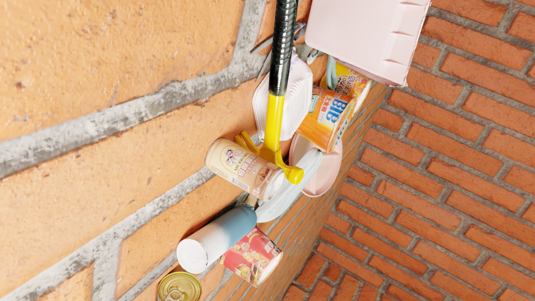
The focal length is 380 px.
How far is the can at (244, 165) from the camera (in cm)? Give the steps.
Opposite edges: (208, 149), (279, 188)
True span across the view ≈ 12.7 cm
Span in pixels = √((279 - 208)² + (188 - 149)²) = 81 px
Depth = focal length × true span / span in pixels = 380 × 12.7 / 81 = 59.6 cm
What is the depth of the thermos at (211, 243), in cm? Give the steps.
Opposite edges: (179, 264), (256, 215)
True span across the view ≈ 17.8 cm
Span in pixels = √((256 - 179)² + (264 - 215)²) = 91 px
Depth = focal length × true span / span in pixels = 380 × 17.8 / 91 = 74.3 cm
